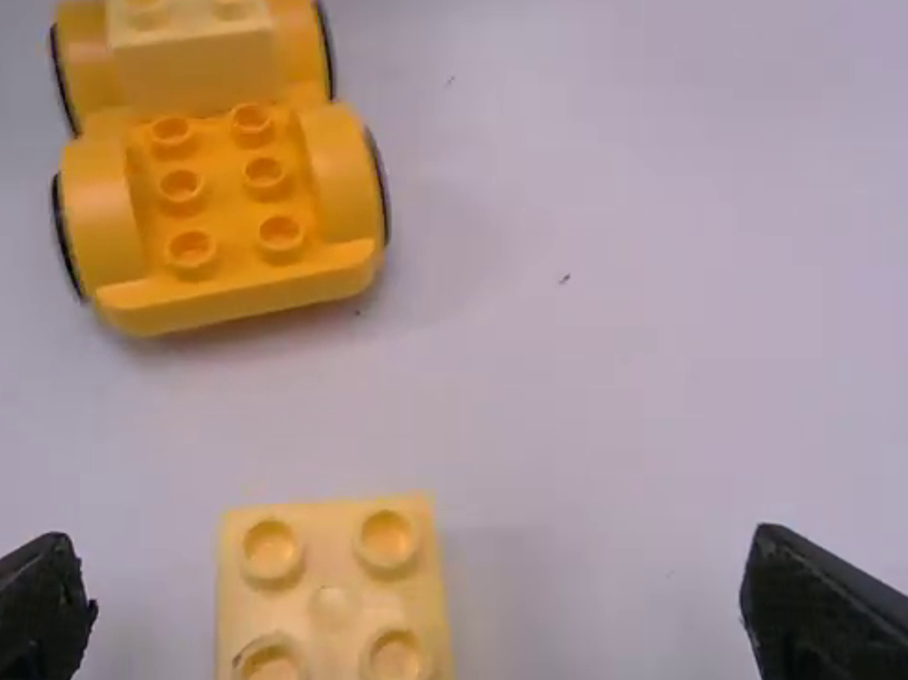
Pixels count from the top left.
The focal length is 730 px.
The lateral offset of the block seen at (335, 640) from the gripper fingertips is 1 cm to the left.
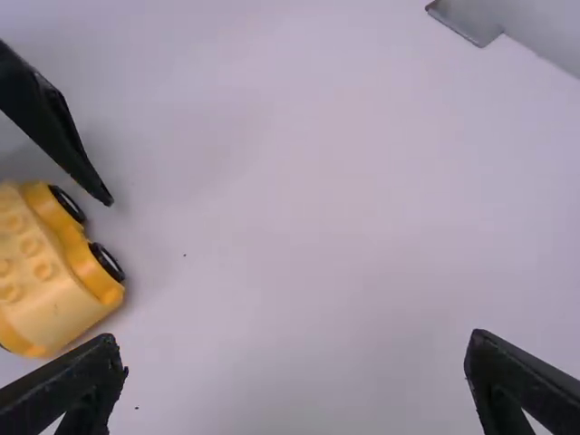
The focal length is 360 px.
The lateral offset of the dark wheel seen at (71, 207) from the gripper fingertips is 13 cm to the left.
